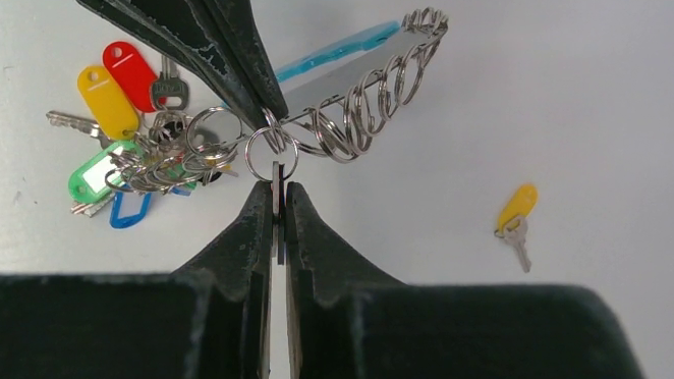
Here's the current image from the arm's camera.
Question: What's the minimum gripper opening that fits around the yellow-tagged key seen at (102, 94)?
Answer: 2.1 cm

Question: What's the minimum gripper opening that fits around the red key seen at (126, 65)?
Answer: 2.2 cm

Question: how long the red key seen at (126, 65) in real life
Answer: 4.0 cm

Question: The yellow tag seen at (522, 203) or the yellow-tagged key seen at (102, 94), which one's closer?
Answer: The yellow-tagged key

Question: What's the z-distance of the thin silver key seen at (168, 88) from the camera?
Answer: 27.4 cm

